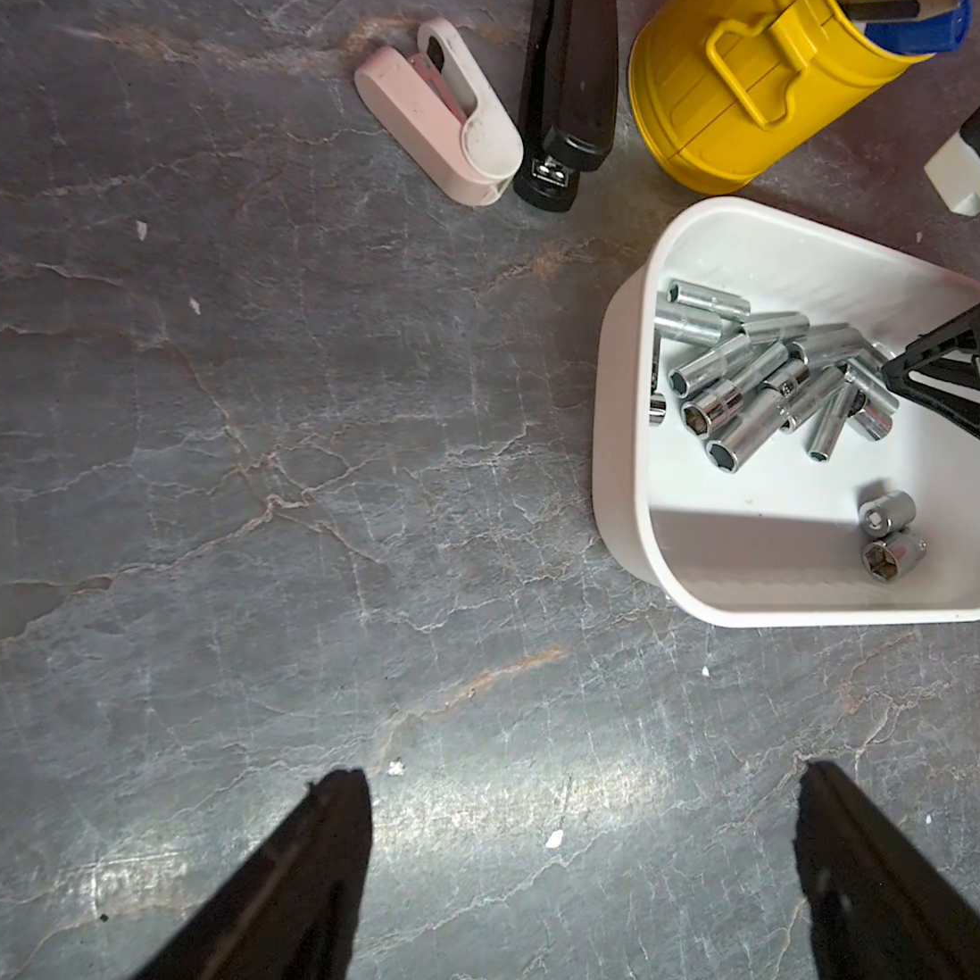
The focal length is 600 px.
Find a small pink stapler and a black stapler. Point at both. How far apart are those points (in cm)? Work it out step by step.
Small pink stapler: pixel (429, 95), depth ≈ 24.0 cm
Black stapler: pixel (566, 121), depth ≈ 24.2 cm
Difference across the image ≈ 5.5 cm
Depth difference = 24.2 − 24.0 = 0.2 cm
Total distance = √(difference across the image² + depth difference²) = √(5.5² + 0.2²) = 5.5 cm
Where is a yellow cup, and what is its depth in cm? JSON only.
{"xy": [751, 62], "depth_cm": 24.6}
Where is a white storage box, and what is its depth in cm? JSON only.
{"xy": [744, 542], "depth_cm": 31.7}
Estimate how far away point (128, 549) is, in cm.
20.8
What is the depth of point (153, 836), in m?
0.21
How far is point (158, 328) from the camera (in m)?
0.22
